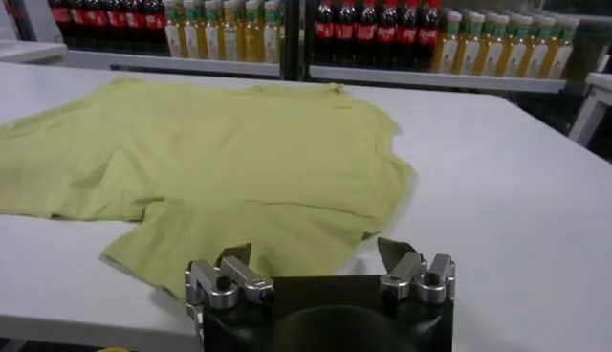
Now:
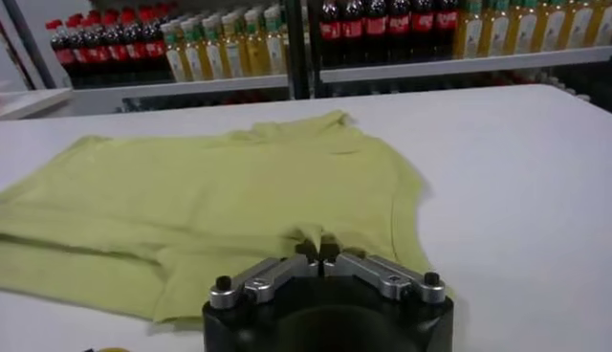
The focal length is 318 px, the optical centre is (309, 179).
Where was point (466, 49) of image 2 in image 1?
[441, 65]
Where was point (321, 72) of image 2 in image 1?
[311, 67]
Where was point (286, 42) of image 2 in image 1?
[282, 36]
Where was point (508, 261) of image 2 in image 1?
[438, 200]
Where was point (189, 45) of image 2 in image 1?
[189, 23]
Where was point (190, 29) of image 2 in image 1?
[192, 8]
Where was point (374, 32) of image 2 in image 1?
[363, 37]
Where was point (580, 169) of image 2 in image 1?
[506, 154]
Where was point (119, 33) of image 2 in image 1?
[120, 1]
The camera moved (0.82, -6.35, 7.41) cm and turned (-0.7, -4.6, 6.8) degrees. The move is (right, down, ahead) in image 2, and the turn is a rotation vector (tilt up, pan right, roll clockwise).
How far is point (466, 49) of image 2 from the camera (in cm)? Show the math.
In image 1: (441, 65)
Lens distortion: small
Without the rotation = (441, 65) rotated by (0.7, 4.6, -6.8) degrees = (457, 39)
Disparity in y = 39 - 49 = -10 px
Pixels from centre = 39 - 179 = -140 px
Depth = (focal length * move down - pixels from centre * move ahead) / disparity = (318 * (-6.35) - (-140) * 7.41) / (-10) = (-2019.3 - (-1037.4)) / (-10) = -981.9 / (-10) = 98.2 cm
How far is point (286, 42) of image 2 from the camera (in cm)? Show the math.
In image 1: (282, 36)
Lens distortion: small
Without the rotation = (282, 36) rotated by (0.7, 4.6, -6.8) degrees = (291, 35)
Disparity in y = 35 - 42 = -7 px, too small to triangulate
Depth: about 93.9 cm
